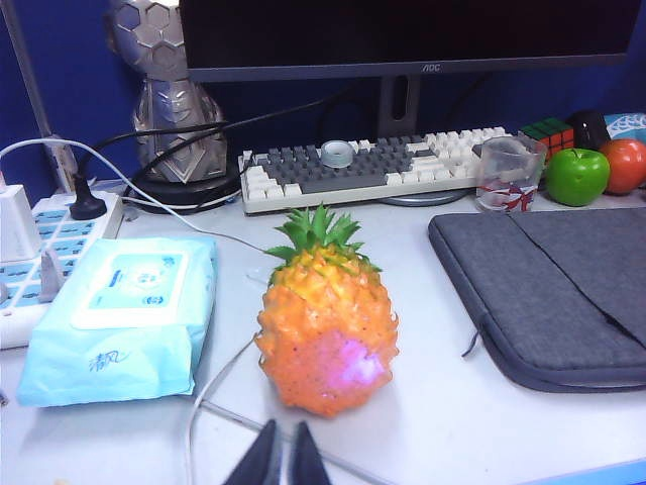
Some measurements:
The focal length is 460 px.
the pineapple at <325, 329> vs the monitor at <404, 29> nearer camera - The pineapple.
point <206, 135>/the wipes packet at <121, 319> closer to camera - The wipes packet at <121, 319>.
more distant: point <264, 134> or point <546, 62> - Point <264, 134>.
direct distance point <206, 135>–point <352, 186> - 20.8 centimeters.
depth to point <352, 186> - 62.6 centimeters.
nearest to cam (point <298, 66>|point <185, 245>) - Point <185, 245>.
